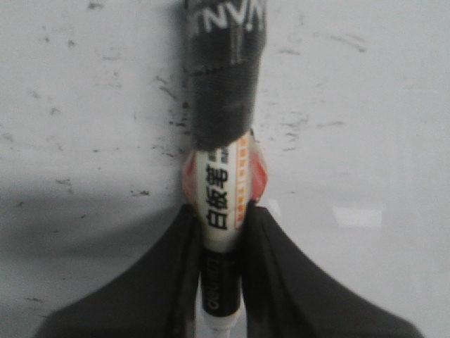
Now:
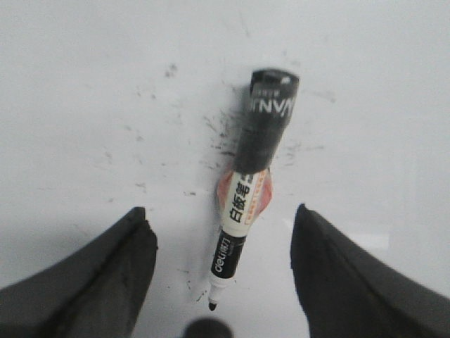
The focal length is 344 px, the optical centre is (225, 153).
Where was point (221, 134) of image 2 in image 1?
[184, 104]
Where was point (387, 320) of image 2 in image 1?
on the gripper
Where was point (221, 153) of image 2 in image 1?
[186, 132]
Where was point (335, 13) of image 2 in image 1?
out of view
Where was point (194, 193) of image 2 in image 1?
[147, 193]
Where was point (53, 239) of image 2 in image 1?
out of view
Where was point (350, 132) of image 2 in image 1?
[382, 101]
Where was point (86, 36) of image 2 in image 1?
out of view
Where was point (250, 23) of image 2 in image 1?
out of view
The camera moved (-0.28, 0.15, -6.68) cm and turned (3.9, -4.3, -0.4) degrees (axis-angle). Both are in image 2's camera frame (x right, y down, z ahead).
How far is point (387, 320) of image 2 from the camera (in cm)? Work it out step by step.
Same point in image 1: it moves with the camera, so can't triangulate
Depth by eye ≈ 6.6 cm
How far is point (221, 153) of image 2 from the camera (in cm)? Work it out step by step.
Same point in image 1: (186, 132)
Lens distortion: small
Without the rotation = (186, 132) rotated by (-3.9, 4.3, 0.4) degrees = (212, 155)
Parallax in x = 212 − 221 = -9 px, too small to triangulate
Depth by eye ≈ 19.5 cm
